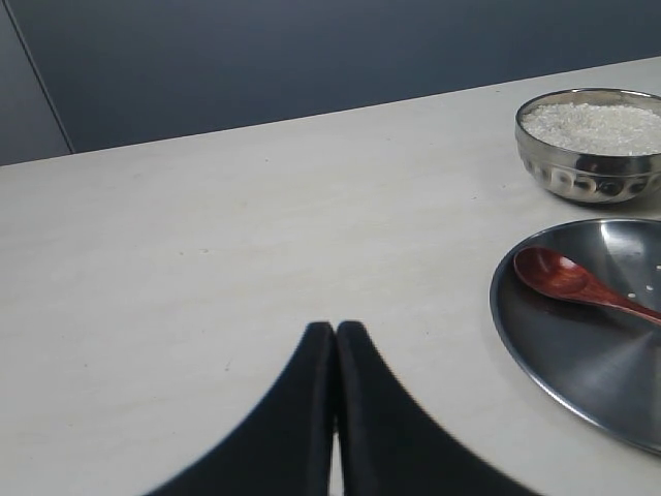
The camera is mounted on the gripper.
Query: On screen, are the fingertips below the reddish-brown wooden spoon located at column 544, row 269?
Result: Yes.
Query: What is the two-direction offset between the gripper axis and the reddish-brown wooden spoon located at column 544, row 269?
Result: Move 15.4 centimeters to the right and 8.8 centimeters down.
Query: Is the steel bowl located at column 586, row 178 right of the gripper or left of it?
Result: Right, judging by the image.
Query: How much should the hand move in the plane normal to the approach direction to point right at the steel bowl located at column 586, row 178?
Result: The in-plane displacement from the gripper axis to the steel bowl located at column 586, row 178 amounts to 20.2 centimeters to the right and 3.6 centimeters down.
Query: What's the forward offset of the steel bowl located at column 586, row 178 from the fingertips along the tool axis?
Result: Something like 29.2 centimeters.
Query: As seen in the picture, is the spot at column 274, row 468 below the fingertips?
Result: Yes.
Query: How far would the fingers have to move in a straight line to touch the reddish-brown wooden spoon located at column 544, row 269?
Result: Approximately 29.4 centimeters.
